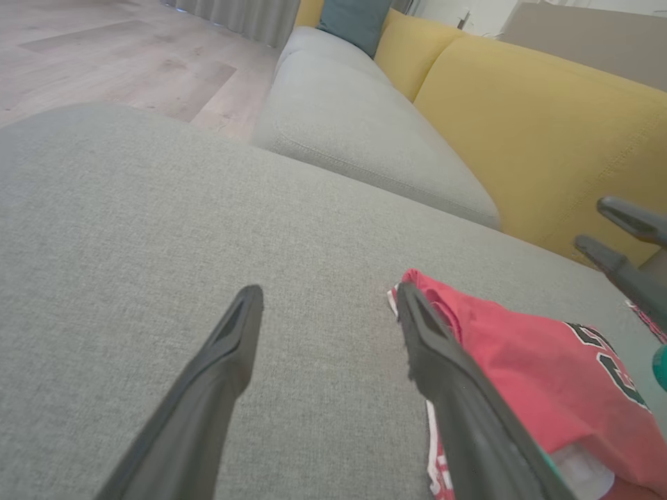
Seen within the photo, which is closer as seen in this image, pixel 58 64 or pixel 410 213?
pixel 410 213

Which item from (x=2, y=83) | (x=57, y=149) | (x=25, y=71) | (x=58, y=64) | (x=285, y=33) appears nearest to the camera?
(x=57, y=149)

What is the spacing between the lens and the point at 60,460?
5.24 inches

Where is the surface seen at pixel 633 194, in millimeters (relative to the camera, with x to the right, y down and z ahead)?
(577, -107, 648)

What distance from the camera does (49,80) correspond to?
116.3 cm

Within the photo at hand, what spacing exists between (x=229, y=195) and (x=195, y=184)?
32 millimetres

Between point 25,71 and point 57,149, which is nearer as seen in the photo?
point 57,149

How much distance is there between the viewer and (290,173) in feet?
1.34

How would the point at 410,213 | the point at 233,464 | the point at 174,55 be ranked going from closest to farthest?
the point at 233,464 < the point at 410,213 < the point at 174,55

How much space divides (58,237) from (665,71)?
4.313 feet

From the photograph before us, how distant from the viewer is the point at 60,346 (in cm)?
16.4

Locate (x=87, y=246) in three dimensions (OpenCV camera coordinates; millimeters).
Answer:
(-160, -3, 215)

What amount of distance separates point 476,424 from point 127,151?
1.201 ft

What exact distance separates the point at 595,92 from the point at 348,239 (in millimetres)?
731

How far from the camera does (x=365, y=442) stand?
18.8 cm

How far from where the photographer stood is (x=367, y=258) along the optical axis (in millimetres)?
315

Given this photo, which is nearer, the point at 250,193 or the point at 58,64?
the point at 250,193

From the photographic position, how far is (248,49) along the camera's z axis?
2.77m

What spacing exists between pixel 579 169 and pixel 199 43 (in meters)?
2.56

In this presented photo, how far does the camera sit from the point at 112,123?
1.181ft

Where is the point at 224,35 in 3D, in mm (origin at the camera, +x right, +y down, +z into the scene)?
(-918, -1806, 2859)

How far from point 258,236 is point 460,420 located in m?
0.24

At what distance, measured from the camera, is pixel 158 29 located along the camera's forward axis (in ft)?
7.38
